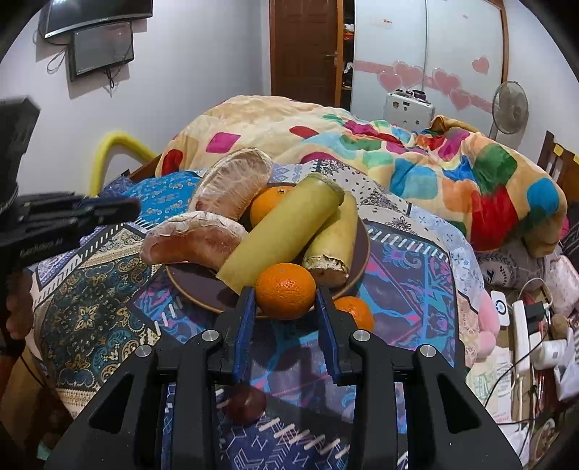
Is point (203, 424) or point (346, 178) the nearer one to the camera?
point (203, 424)

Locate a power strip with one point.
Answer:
[520,336]

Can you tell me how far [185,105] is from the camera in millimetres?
1348

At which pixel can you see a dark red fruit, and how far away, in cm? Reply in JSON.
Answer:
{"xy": [246, 404], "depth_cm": 10.1}

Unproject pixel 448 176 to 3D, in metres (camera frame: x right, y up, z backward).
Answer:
(0.411, 0.157, -0.428)

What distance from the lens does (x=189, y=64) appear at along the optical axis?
3.922 ft

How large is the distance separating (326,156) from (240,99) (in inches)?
20.85

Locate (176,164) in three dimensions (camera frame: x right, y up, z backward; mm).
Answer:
(-346, 244, -637)

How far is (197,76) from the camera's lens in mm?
1328

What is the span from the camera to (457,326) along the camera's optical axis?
5.53 inches

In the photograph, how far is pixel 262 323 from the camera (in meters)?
0.157

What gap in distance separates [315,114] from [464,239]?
66.6 cm

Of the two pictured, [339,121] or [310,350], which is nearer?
[310,350]

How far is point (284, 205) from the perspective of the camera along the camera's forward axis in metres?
0.158

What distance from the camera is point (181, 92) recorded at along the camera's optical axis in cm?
125.2

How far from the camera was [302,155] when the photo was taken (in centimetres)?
43.4

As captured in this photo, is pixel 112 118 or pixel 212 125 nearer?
pixel 212 125

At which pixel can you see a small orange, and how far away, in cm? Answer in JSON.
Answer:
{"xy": [286, 295], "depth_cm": 10.9}

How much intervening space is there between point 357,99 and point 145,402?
2.098 m

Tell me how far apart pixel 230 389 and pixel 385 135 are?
0.903m
